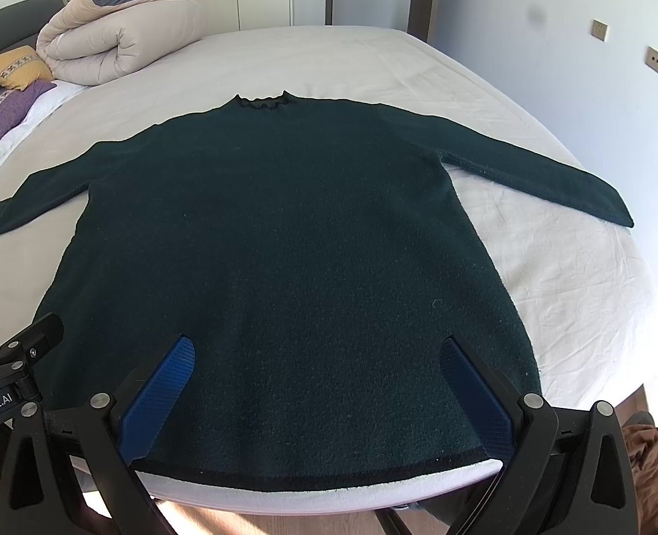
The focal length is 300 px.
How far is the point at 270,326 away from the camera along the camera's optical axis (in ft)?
0.826

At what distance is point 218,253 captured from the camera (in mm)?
301

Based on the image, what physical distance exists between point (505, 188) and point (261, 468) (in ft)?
1.515

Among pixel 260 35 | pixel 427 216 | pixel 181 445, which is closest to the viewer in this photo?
pixel 181 445

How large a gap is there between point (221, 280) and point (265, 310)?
5.8 centimetres

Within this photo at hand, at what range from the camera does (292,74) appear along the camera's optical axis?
677 millimetres

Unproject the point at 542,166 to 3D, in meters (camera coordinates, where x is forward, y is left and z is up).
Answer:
(0.420, -0.394, 0.178)

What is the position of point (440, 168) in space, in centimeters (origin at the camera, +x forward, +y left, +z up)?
(38.2, -15.7, 13.7)

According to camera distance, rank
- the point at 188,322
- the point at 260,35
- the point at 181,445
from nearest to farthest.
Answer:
1. the point at 181,445
2. the point at 188,322
3. the point at 260,35

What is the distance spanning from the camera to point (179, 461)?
171 millimetres

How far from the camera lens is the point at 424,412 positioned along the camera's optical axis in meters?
0.207

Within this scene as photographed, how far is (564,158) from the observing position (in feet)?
1.521

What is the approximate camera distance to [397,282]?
281 mm

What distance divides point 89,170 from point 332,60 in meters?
0.761

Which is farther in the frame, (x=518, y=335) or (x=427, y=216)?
(x=427, y=216)

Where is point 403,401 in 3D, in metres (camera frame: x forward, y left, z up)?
(0.213, -0.059, -0.105)

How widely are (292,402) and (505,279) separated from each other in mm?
252

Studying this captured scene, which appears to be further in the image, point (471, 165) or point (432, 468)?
point (471, 165)

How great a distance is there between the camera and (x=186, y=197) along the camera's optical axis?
353 millimetres

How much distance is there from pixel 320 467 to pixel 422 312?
15.9 cm

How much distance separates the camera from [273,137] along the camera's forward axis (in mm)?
441

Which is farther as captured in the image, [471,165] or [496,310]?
[471,165]

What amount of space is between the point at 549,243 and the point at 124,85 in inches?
52.16
